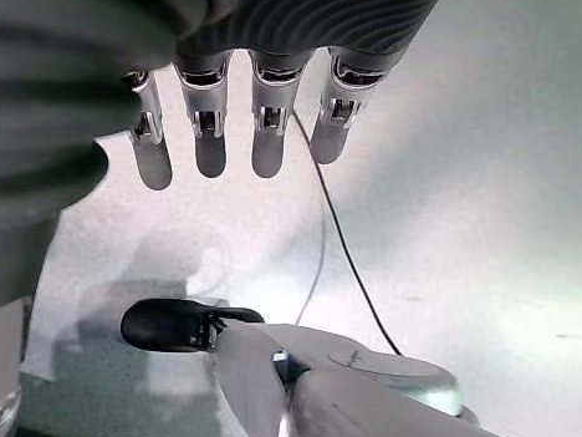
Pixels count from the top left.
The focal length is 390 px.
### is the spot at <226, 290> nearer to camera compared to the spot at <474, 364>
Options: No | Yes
Yes

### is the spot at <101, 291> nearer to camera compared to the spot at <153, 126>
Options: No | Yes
No

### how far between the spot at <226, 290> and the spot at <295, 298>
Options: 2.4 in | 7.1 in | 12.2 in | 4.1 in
4.1 in

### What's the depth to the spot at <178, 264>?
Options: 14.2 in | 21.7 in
21.7 in

